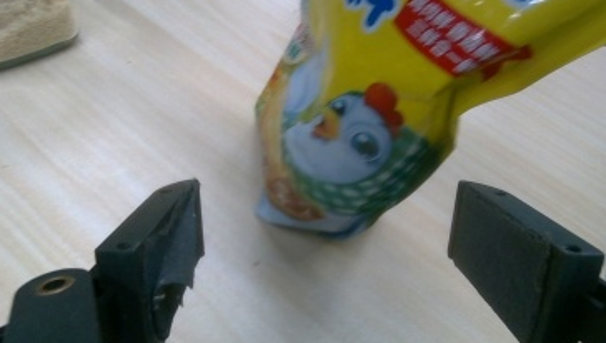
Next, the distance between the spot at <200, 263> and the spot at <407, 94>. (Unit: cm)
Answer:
Close to 11.5 cm.
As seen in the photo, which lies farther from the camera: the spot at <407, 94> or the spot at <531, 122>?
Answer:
The spot at <531, 122> is the farther one.
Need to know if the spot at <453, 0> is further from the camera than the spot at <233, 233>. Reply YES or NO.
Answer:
NO
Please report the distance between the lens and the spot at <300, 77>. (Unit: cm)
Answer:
15.1 cm.
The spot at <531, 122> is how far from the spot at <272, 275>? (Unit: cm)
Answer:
It comes to 25.7 cm.
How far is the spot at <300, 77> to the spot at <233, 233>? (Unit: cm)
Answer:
Roughly 8.0 cm.
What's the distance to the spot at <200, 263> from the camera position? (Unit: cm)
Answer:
16.1 cm, roughly.
